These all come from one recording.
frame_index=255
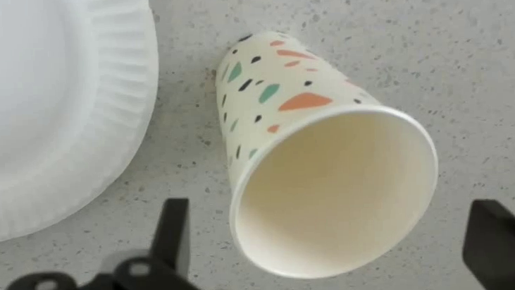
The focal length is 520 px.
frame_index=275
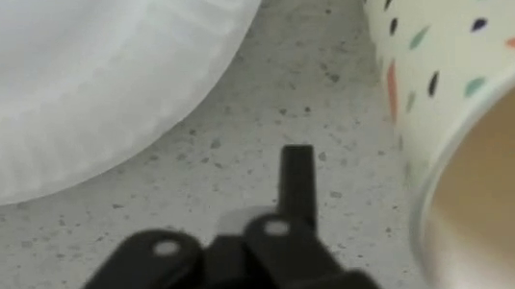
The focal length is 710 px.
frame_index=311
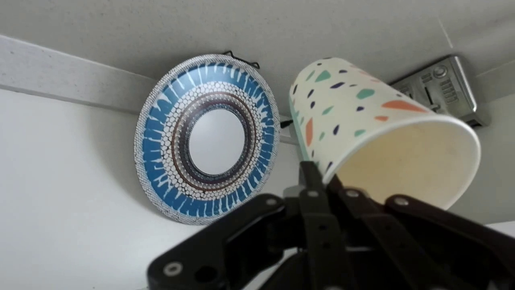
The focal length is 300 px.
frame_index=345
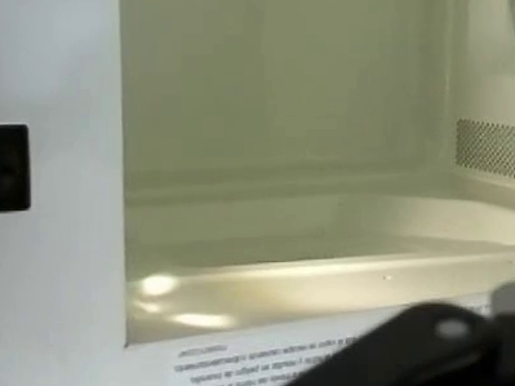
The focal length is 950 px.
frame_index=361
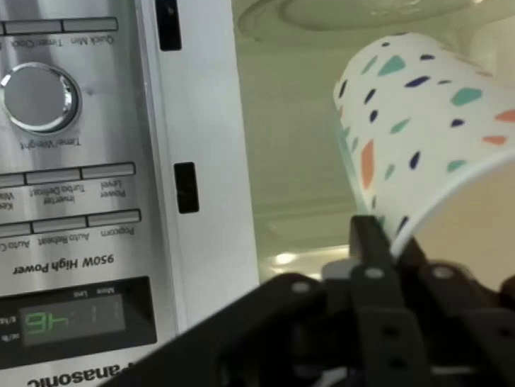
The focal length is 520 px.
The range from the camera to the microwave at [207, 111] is 10.7 in.
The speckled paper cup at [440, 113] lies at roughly 6.4 in from the camera.
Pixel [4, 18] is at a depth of 8.6 in.
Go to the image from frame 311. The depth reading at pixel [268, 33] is 25.7 in.
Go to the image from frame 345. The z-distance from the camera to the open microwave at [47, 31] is 11.7 in.
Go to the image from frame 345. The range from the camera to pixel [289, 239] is 23.0 in.
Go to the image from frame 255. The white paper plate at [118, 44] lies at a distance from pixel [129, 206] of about 4.5 in.
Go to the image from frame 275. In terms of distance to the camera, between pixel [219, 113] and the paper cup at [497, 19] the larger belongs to pixel [219, 113].
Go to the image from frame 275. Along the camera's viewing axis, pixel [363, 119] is 10.1 in out.
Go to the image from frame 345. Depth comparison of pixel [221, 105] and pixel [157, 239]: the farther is pixel [221, 105].
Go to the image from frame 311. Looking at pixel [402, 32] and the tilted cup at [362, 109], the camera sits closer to the tilted cup at [362, 109].
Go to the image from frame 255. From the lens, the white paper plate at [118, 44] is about 9.4 in away.
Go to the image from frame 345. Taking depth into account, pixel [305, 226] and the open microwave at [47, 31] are 12.8 in apart.
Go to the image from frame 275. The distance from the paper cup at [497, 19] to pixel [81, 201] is 7.0 in.
